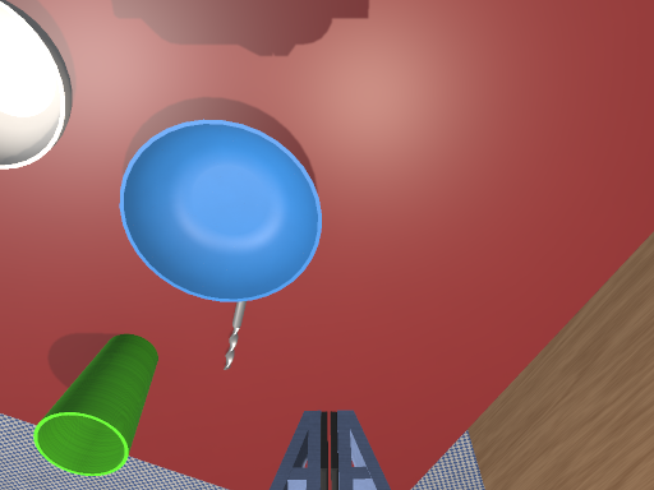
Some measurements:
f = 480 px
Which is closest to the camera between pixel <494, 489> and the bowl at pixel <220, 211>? bowl at pixel <220, 211>
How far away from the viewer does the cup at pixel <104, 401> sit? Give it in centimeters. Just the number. 38.7
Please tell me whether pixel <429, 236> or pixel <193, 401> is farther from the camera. pixel <193, 401>
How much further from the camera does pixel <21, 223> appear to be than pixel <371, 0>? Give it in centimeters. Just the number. 8.9
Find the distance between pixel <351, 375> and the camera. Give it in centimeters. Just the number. 48.8
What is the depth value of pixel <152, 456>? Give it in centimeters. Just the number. 55.2
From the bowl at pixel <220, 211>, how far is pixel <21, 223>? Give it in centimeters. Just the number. 17.4
